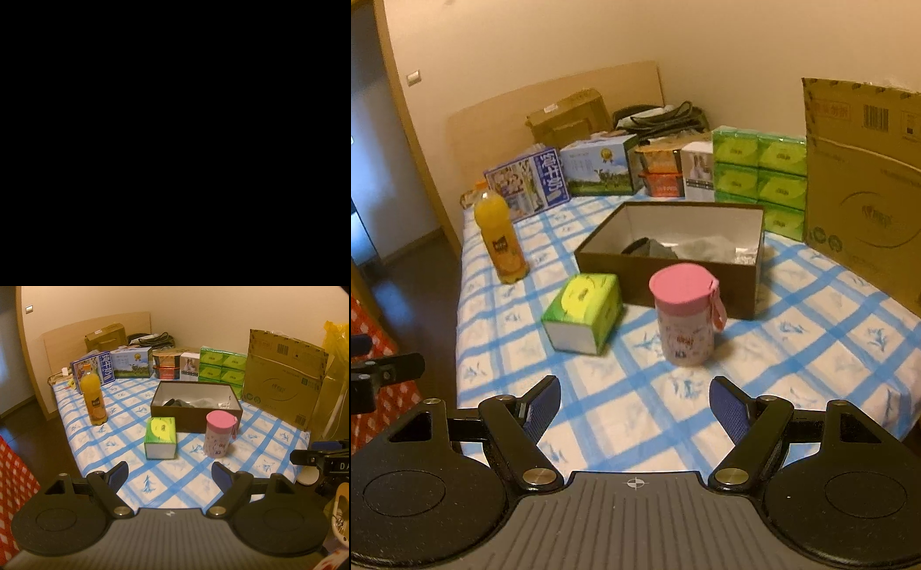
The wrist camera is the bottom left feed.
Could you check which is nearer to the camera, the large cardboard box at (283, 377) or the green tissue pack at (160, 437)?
The green tissue pack
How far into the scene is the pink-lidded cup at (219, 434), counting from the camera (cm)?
47.1 centimetres
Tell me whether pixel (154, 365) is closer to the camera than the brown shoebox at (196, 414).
Nope
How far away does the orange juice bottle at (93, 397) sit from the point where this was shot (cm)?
62.2 centimetres
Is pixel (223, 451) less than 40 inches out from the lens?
Yep
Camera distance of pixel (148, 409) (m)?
0.779 metres
